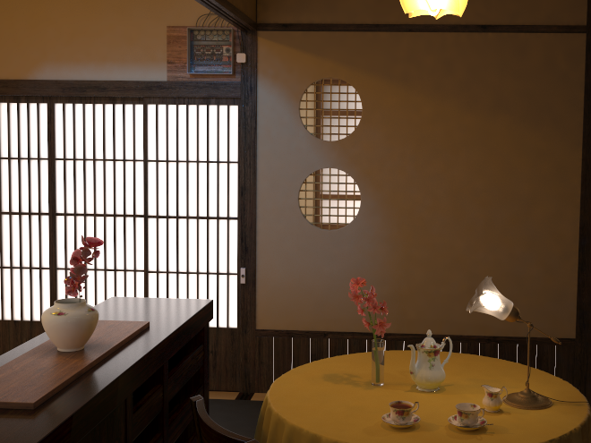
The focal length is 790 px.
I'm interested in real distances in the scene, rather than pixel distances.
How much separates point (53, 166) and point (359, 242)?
217 cm

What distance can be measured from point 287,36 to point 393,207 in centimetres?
133

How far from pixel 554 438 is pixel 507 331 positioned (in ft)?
8.23

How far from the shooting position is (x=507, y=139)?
509 centimetres

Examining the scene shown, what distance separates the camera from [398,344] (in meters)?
5.32

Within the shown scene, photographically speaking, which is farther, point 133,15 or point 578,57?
point 133,15

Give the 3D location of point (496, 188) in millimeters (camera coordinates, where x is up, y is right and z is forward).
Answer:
(217, 1322, 5133)

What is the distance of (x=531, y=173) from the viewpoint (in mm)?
5089

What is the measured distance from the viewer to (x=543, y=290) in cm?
516

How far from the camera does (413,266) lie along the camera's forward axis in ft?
17.3

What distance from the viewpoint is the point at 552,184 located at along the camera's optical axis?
5078mm

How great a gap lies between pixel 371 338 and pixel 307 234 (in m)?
0.82

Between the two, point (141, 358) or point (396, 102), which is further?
point (396, 102)

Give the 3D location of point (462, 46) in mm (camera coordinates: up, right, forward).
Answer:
(1137, 1086, 5071)

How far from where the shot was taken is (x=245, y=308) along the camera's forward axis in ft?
17.9

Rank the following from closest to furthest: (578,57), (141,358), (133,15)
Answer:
(141,358), (578,57), (133,15)

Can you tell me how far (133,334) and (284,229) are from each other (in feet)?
7.75

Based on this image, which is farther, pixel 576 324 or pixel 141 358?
pixel 576 324

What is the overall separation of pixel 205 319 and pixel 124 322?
1.66ft

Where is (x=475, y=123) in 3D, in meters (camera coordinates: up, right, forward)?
(0.64, 1.18, 5.11)

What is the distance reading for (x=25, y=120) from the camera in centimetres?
780

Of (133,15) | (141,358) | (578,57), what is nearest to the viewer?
(141,358)

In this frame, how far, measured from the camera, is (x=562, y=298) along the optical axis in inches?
202
